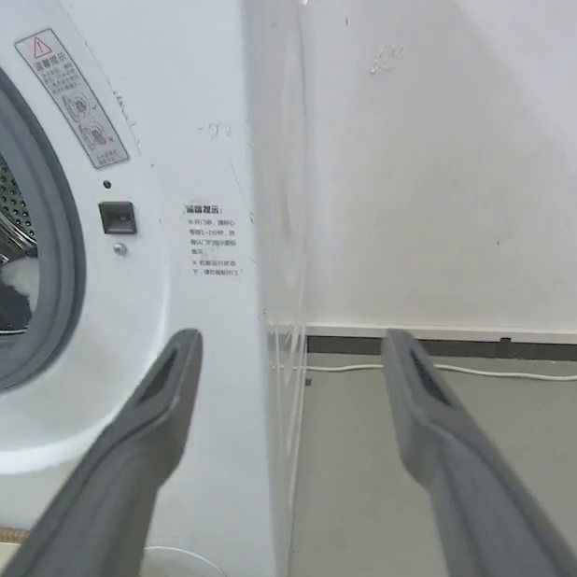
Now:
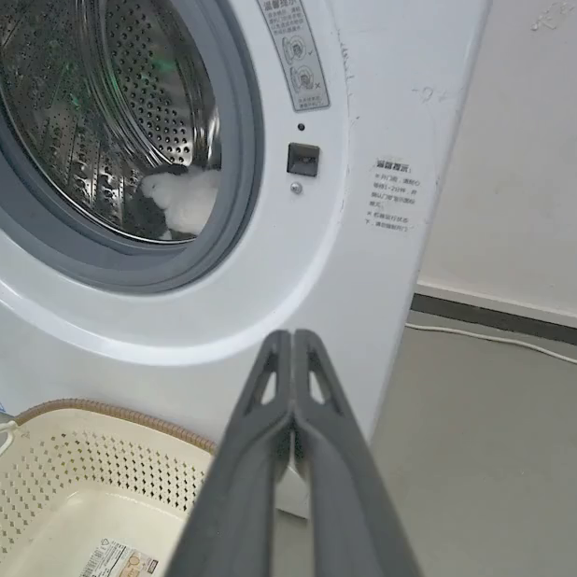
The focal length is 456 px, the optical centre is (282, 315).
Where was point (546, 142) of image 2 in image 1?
[408, 173]
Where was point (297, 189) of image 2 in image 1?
[121, 249]
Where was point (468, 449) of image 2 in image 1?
[401, 486]
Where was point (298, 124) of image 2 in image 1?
[103, 182]
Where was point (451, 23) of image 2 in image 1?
[215, 57]
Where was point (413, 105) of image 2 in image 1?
[203, 143]
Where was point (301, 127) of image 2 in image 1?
[106, 184]
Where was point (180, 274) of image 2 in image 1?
[26, 363]
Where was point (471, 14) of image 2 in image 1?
[232, 45]
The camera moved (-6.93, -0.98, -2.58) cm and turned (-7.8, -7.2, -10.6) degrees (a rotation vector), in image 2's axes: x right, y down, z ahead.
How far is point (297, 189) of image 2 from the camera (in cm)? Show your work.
In image 1: (121, 249)
Lens distortion: small
Without the rotation = (121, 249) rotated by (7.8, 7.2, 10.6) degrees = (199, 164)
Shift in x = 199 - 297 = -98 px
Pixels from centre = 199 - 282 = -83 px
Depth = (focal length * move right - pixels from centre * move ahead) / shift = (456 * (-6.93) - (-83) * (-2.58)) / (-98) = (-3160.08 - 214.14) / (-98) = -3374.22 / (-98) = 34.4 cm
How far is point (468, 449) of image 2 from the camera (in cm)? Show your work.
In image 1: (401, 486)
Lens distortion: small
Without the rotation = (401, 486) rotated by (7.8, 7.2, 10.6) degrees = (429, 447)
Shift in x = 429 - 468 = -39 px
Pixels from centre = 429 - 282 = 147 px
Depth = (focal length * move right - pixels from centre * move ahead) / shift = (456 * (-6.93) - 147 * (-2.58)) / (-39) = (-3160.08 - (-379.26)) / (-39) = -2780.82 / (-39) = 71.3 cm
